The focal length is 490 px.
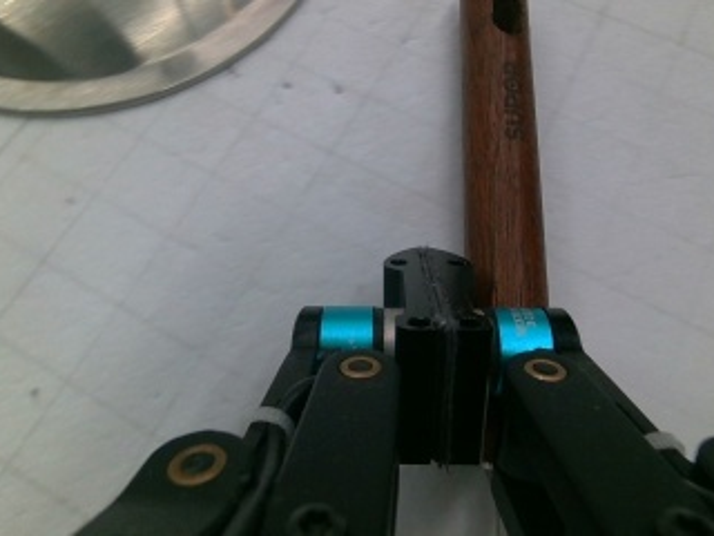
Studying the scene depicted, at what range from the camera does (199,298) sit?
0.12 meters

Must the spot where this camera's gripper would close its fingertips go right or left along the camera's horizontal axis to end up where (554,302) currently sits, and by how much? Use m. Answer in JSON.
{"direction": "right", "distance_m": 0.032}

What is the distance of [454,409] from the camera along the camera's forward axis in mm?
74

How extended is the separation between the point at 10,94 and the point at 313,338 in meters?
0.12

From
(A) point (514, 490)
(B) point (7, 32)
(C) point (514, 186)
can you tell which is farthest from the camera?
(B) point (7, 32)

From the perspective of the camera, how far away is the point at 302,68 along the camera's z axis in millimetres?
135

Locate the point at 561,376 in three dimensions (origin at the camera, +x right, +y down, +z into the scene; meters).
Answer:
(0.029, 0.015, 0.066)

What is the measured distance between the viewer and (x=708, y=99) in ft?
0.42

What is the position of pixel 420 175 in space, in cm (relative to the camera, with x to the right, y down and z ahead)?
(1.6, -2.4, 12.3)

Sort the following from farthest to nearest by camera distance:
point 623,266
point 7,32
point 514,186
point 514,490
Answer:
1. point 7,32
2. point 623,266
3. point 514,186
4. point 514,490

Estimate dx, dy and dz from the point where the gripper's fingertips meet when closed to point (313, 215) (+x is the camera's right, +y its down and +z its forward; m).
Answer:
(-0.025, -0.020, 0.008)

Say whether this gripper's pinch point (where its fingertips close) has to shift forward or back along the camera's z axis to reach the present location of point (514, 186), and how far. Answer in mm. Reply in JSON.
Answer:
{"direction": "back", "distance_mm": 23}

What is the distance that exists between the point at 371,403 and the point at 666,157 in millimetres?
110

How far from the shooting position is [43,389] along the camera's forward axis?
110 mm

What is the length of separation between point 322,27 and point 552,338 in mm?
111

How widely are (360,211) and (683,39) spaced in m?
0.11

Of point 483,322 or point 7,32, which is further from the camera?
point 7,32

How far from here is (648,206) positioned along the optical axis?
11.8 cm

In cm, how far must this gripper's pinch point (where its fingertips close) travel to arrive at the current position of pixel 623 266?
5.0

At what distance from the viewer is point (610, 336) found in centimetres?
10.8

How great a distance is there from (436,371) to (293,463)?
3.0 cm

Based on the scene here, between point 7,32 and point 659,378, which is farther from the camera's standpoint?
point 7,32

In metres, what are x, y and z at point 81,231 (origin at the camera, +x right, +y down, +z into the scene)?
(-0.068, -0.009, 0.122)

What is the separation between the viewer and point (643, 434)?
0.06 metres

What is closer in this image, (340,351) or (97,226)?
(340,351)

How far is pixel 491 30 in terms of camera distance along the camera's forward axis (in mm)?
99
